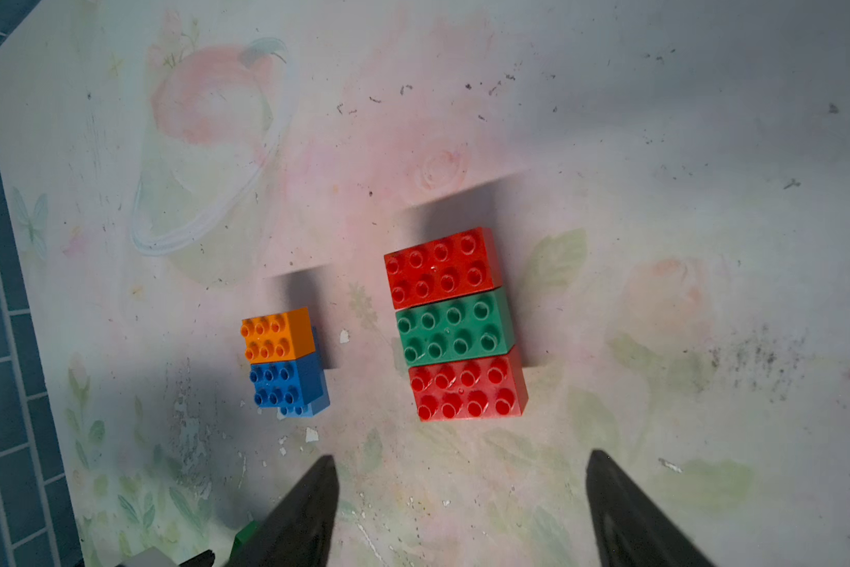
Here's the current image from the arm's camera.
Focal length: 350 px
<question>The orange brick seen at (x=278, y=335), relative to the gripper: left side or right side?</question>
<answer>Left for the orange brick seen at (x=278, y=335).</answer>
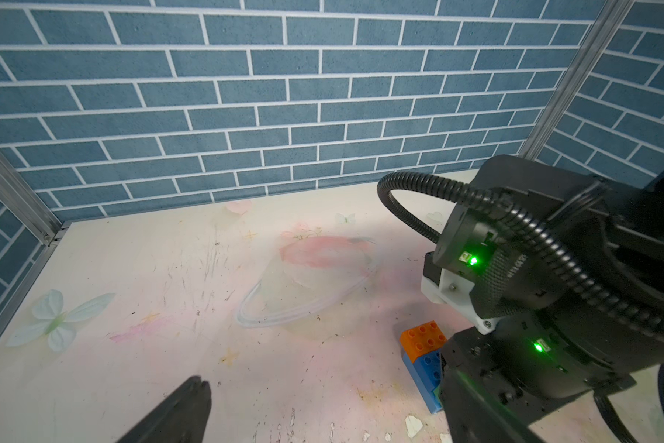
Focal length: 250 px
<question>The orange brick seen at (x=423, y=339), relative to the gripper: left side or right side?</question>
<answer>Right for the orange brick seen at (x=423, y=339).</answer>
